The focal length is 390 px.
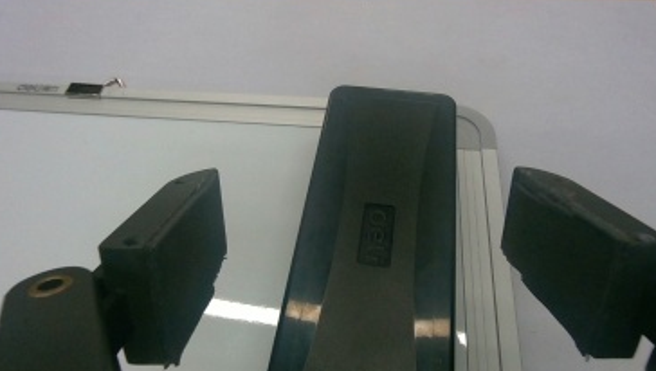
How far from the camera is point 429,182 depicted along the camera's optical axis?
0.134 meters

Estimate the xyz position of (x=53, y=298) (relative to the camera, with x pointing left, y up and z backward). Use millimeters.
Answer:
(44, -18, -62)

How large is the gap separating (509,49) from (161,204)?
21.6 cm

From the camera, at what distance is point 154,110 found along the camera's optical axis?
0.197m

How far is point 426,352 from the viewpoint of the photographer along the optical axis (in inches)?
4.17

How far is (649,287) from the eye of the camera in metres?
0.067

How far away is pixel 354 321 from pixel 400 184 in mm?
49

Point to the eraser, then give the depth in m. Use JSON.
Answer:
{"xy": [379, 242], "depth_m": 0.123}

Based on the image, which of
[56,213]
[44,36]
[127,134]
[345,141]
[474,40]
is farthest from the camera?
[44,36]

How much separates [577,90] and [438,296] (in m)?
0.159

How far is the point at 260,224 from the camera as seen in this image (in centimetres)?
16.5

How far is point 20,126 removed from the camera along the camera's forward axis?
0.198m

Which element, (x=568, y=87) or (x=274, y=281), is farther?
(x=568, y=87)

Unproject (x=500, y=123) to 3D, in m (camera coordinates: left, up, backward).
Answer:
(-0.087, 0.031, -0.196)

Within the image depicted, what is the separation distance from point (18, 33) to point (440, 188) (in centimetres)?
28.1

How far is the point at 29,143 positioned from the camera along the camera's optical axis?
0.630ft

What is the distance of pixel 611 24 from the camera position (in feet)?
0.764

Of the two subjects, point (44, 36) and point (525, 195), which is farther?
point (44, 36)
